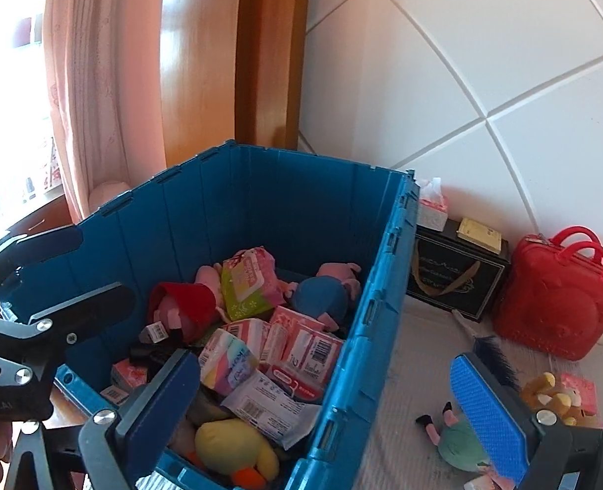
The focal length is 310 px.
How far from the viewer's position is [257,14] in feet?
1.824

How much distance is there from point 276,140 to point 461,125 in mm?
434

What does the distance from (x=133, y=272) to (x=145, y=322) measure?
0.095 m

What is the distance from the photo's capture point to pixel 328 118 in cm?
72.1

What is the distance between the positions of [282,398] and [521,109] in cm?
69.5

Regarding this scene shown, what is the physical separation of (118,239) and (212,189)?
0.791 ft

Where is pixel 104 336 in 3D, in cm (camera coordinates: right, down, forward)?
(-30.3, 13.1, 37.8)

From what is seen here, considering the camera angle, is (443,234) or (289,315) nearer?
(289,315)

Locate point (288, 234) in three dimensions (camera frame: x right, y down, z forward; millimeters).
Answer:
(-30, -25, 700)

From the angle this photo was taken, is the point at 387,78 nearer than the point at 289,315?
No

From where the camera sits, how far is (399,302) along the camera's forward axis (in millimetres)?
266

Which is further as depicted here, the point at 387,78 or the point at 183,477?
the point at 387,78

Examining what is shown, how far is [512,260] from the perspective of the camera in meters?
0.547

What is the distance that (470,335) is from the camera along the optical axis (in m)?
0.575

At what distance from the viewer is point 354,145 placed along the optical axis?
721 millimetres

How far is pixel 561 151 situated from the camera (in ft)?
1.492

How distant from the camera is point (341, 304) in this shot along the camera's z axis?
0.539m

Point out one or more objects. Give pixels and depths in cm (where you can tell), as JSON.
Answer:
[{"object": "red case", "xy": [556, 296], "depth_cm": 44.2}, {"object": "container", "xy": [242, 242]}, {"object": "black brush", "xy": [497, 361], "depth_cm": 47.9}, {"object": "brown plush bear", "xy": [546, 395], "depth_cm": 30.0}]
